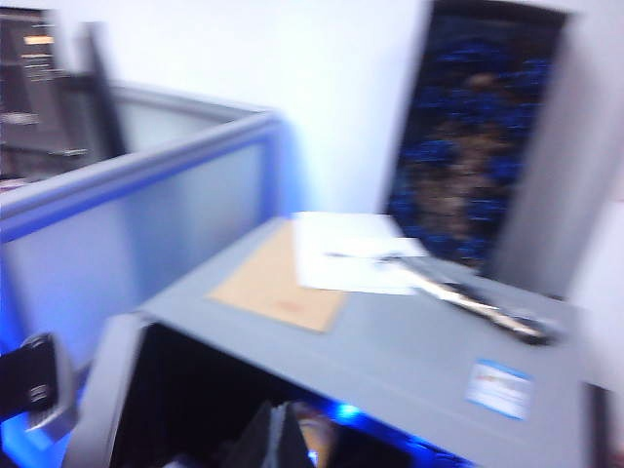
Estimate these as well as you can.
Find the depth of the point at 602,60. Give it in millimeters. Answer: 683
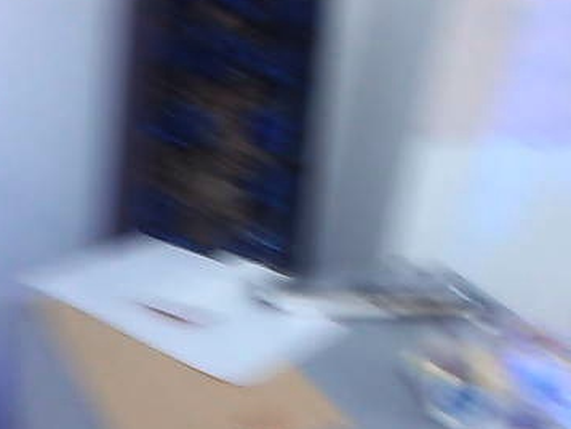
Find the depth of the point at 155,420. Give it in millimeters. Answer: 467
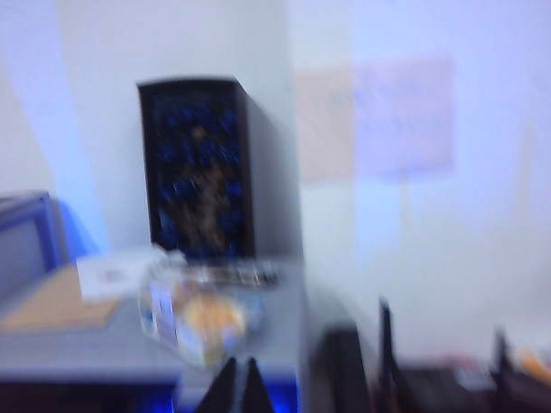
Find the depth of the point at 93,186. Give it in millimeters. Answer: 1023
